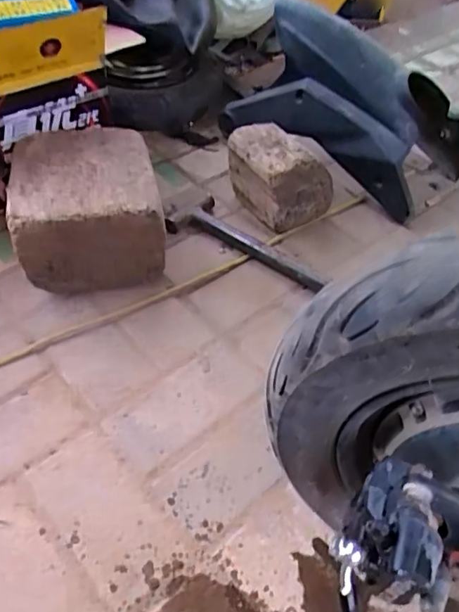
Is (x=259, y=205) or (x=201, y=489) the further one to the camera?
(x=259, y=205)

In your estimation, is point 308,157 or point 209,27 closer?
point 308,157

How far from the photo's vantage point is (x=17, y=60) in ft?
2.277

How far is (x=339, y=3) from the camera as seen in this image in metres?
1.370

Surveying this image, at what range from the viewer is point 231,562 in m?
0.537

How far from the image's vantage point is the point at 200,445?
61.4 cm

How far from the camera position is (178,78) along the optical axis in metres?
1.007

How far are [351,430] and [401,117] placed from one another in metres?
0.578

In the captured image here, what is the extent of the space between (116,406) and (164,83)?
2.123 feet

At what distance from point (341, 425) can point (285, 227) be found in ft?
1.623

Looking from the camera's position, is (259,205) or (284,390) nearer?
(284,390)

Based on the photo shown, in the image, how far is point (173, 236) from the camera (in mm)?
831

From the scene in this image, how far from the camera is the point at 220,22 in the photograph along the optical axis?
1.055 meters

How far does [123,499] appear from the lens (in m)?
0.573

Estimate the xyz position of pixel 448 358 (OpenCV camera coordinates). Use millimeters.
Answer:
(120, 29, 289)

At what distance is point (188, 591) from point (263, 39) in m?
1.084

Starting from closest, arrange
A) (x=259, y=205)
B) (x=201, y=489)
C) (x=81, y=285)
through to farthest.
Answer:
(x=201, y=489)
(x=81, y=285)
(x=259, y=205)

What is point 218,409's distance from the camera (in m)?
0.644

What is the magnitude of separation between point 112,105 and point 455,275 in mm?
777

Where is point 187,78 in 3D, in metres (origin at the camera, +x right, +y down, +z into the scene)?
(-0.079, -0.428, 1.003)

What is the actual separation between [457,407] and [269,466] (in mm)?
303

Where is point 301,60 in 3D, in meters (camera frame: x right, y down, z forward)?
(0.112, -0.383, 0.829)

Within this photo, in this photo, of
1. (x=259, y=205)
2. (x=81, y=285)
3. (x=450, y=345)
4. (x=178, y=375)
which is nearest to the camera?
(x=450, y=345)
